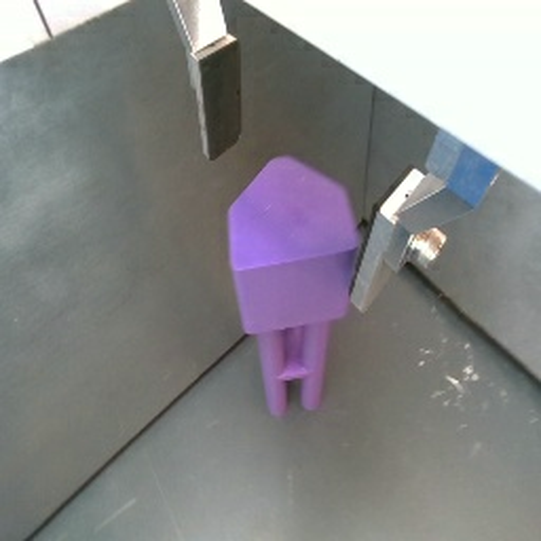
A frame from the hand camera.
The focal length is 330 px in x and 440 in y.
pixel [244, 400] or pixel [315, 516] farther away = pixel [244, 400]
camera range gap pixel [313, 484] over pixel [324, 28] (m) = 0.15
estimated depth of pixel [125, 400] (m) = 0.25
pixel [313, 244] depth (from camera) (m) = 0.14
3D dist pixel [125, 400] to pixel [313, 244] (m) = 0.18
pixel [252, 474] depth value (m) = 0.24
